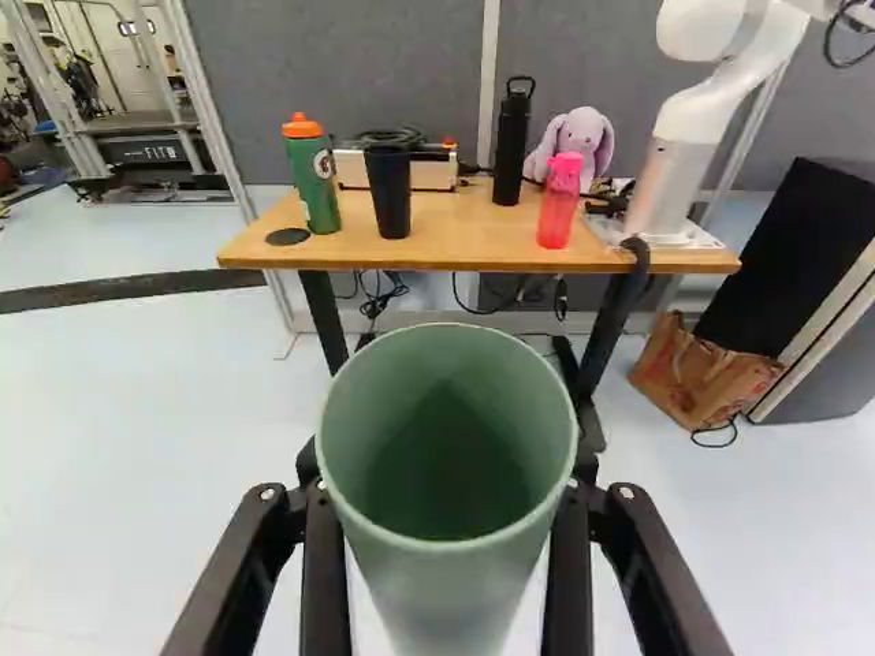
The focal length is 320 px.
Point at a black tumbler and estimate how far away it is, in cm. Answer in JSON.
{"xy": [391, 190], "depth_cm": 64.8}
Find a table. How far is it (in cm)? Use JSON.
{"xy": [451, 248], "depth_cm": 68.6}
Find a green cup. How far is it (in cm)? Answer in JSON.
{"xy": [454, 581], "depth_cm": 8.0}
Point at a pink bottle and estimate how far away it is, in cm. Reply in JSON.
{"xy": [558, 204], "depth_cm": 63.2}
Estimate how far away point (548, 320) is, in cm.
146.4
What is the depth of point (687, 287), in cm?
143.2
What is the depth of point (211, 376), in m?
1.29
